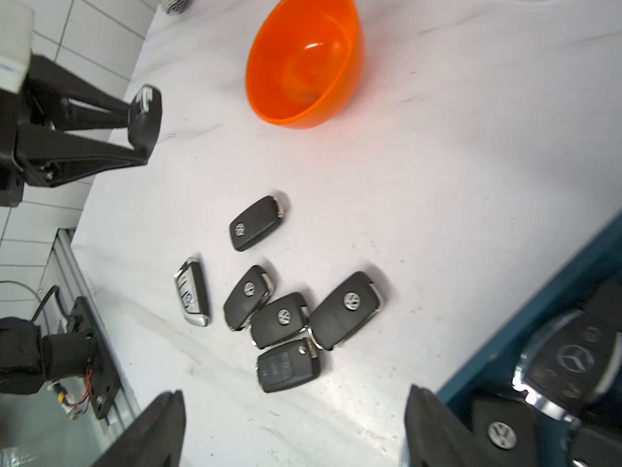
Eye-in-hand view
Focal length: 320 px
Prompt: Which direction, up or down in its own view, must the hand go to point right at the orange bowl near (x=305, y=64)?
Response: up

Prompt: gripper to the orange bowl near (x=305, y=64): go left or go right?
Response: right

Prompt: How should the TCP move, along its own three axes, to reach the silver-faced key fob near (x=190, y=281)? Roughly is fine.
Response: 12 centimetres left, 13 centimetres down, 25 centimetres forward

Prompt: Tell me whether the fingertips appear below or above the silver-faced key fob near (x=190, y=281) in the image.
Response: below

